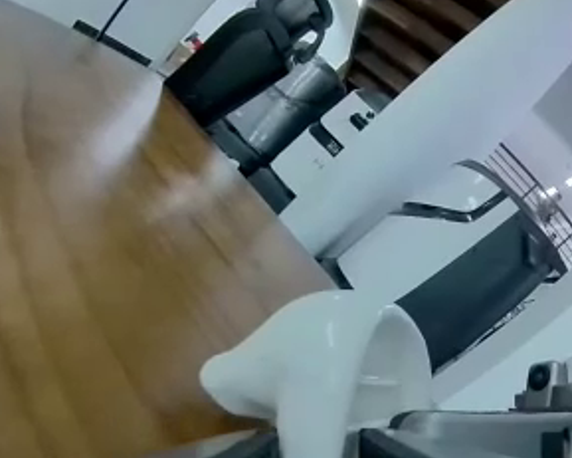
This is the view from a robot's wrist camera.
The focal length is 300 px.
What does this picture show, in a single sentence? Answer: The picture shows a smooth white curved object in front of a gripper beside a polished wooden surface, with dark chairs in a bright room behind it.
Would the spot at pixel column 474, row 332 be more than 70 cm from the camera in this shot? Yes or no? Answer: Yes
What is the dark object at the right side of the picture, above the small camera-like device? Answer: It is a chair with a dark back and a curved frame.
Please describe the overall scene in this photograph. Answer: The photograph presents a tilted view of an indoor space, with a glossy wooden surface occupying much of the left side. A smooth white object with a hollow, rounded opening is near the gripper at the bottom, and dark chairs stand beyond the wooden surface. White surfaces and the dark underside of what appears to be a staircase are visible in the background.
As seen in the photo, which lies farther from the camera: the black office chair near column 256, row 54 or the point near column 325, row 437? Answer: black office chair
